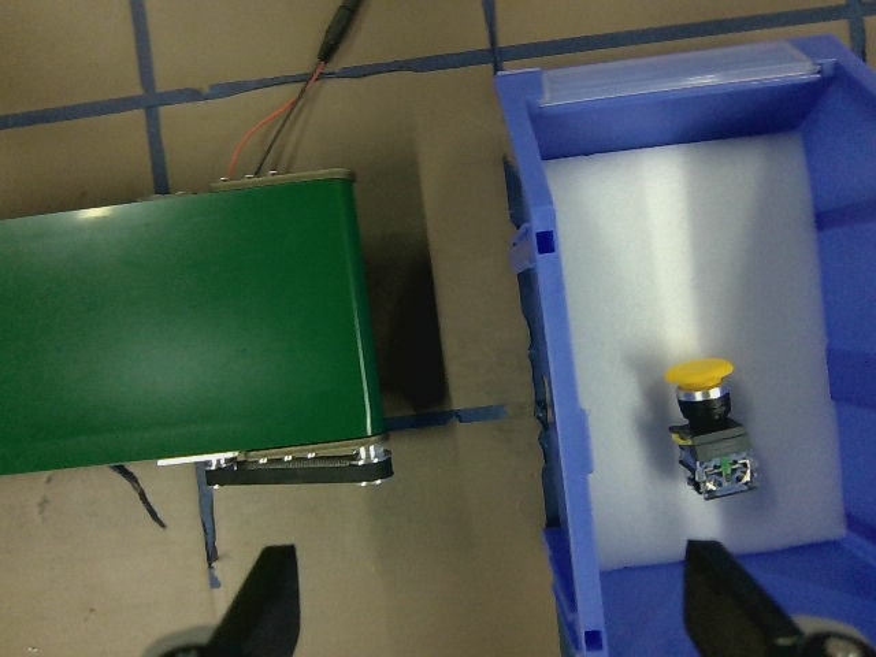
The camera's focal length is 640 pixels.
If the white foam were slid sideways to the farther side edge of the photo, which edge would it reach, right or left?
left

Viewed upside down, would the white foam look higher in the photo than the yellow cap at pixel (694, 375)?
no

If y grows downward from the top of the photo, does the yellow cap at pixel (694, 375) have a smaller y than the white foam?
no

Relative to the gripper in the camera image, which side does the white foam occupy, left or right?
right

